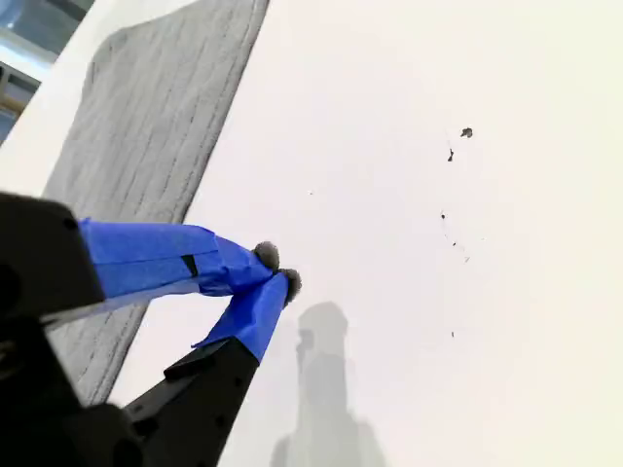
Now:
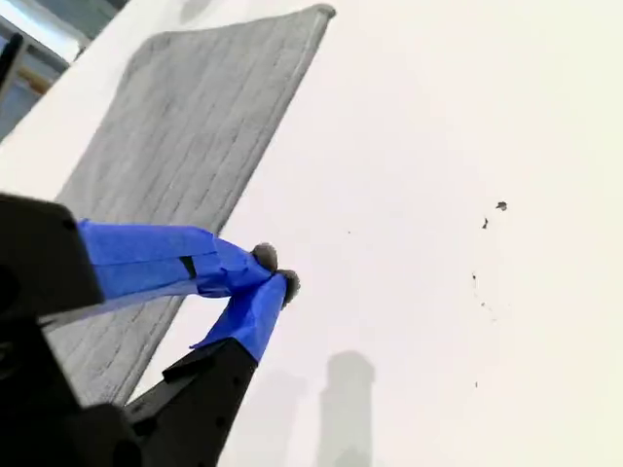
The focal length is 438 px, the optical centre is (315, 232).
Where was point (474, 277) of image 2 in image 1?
[443, 216]
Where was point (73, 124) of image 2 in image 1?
[45, 137]
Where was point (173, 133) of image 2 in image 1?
[135, 126]
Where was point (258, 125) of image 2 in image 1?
[214, 101]
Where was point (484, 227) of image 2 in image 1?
[449, 159]
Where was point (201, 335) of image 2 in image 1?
[173, 326]
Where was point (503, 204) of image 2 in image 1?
[468, 131]
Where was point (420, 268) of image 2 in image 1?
[385, 215]
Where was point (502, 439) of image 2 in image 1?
[489, 387]
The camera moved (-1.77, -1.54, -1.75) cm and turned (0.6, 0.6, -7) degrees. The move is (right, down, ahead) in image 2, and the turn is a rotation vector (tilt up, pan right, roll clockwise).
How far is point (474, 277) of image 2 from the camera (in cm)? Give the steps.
Match in image 1: (443, 216)
Lens distortion: small
Without the rotation = (443, 216) rotated by (-0.6, -0.6, 7) degrees = (439, 236)
Disparity in y = 236 - 277 = -41 px
Pixels from centre = 236 - 232 = 4 px
Depth = (focal length * move down - pixels from centre * move ahead) / disparity = (438 * (-1.54) - 4 * (-1.75)) / (-41) = (-674.52 - (-7)) / (-41) = -667.52 / (-41) = 16.3 cm
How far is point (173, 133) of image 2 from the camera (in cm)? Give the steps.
Match in image 1: (135, 126)
Lens distortion: small
Without the rotation = (135, 126) rotated by (-0.6, -0.6, 7) degrees = (144, 109)
Disparity in x = 144 - 173 = -29 px
Pixels from centre = 144 - 315 = -171 px
Depth = (focal length * move right - pixels from centre * move ahead) / disparity = (438 * (-1.77) - (-171) * (-1.75)) / (-29) = (-775.26 - 299.25) / (-29) = -1074.51 / (-29) = 37.1 cm
